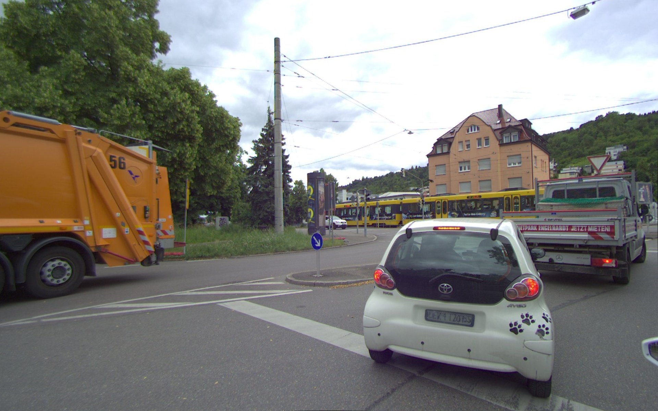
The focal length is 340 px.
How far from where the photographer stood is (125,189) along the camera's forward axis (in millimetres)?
7910

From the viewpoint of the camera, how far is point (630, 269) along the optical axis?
8075mm

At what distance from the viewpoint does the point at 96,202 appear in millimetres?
7308

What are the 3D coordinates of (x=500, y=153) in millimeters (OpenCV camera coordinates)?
(25036, -7812, 50056)

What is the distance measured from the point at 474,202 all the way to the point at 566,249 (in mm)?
29245

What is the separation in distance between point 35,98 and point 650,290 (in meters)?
18.4

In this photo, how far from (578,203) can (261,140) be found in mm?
27515

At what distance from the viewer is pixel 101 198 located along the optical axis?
740 cm

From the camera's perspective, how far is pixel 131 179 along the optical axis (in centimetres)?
800

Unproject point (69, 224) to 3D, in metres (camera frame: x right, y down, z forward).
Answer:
(-5.31, 0.33, 6.84)

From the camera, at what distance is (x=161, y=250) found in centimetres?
864

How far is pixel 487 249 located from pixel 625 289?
17.7ft

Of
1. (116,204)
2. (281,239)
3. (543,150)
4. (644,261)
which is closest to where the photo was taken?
(116,204)

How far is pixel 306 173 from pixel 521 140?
36.7m

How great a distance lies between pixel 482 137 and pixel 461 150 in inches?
142

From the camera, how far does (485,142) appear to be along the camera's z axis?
5150cm

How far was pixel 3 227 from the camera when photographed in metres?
5.91

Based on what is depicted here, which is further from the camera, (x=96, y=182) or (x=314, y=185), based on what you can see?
(x=314, y=185)

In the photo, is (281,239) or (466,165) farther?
(466,165)

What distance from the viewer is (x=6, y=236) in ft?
20.9

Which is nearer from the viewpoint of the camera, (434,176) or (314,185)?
(314,185)

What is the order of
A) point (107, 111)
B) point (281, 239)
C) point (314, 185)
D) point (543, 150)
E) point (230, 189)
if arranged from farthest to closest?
point (543, 150) → point (230, 189) → point (314, 185) → point (281, 239) → point (107, 111)

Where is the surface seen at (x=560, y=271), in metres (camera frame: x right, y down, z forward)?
(5.58, 1.48, 8.20)
